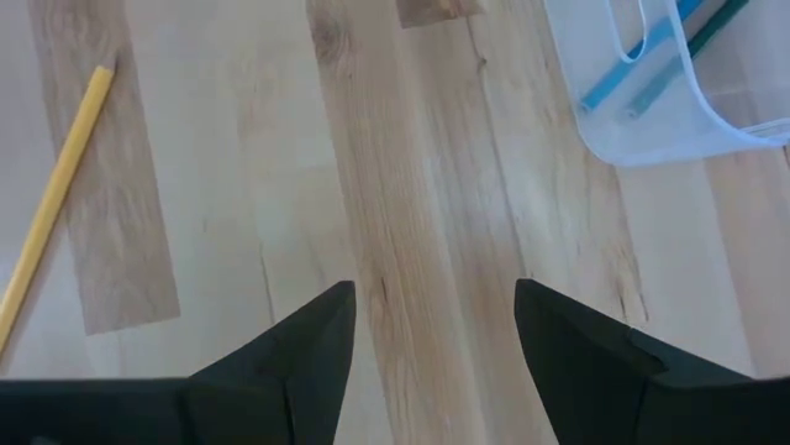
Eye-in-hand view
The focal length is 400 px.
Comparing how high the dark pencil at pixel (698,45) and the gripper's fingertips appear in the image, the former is higher.
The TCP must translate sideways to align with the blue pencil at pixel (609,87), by 9.2 cm right.
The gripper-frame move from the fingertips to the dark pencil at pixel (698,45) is 13.3 cm right, 7.0 cm up and 11.2 cm forward.
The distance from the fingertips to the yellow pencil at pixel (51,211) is 19.3 cm.
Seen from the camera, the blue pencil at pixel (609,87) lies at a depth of 19.2 cm.
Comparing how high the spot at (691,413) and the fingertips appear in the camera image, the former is lower.
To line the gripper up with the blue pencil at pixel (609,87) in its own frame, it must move 5.1 cm up.
